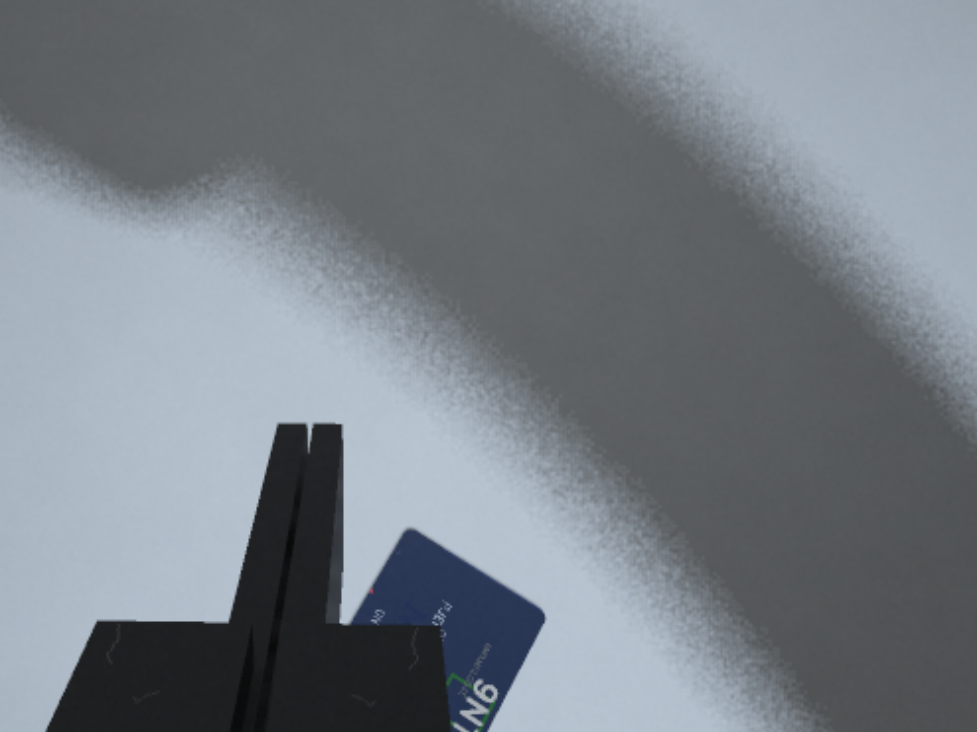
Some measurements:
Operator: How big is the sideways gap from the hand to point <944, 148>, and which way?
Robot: Right 23.0 centimetres.
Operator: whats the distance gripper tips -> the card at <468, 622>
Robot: 19.0 centimetres.
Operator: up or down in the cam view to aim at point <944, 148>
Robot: Up.
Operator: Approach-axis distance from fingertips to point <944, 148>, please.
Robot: 24.0 centimetres.
